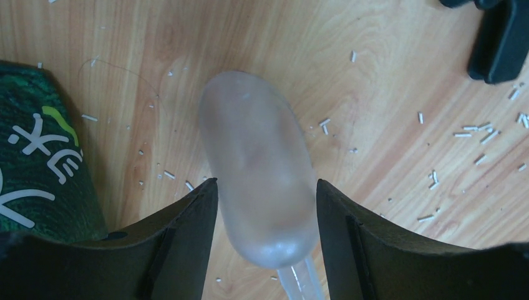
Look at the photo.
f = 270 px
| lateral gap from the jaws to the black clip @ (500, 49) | Right by 10.2 centimetres |
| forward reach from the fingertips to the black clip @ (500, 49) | 2.7 centimetres |
